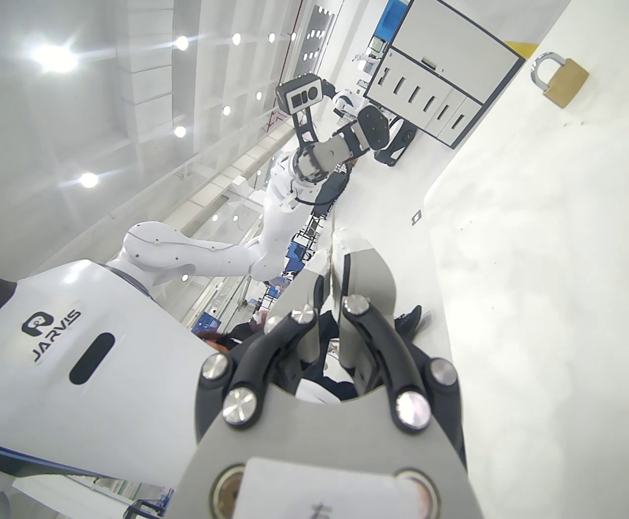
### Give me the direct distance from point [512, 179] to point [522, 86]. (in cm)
Roughly 18.5 cm in a straight line.

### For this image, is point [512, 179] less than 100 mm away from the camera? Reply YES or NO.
NO

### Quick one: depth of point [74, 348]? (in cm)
It's about 27.4 cm away.

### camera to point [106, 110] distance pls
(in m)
I'd say 2.728 m.

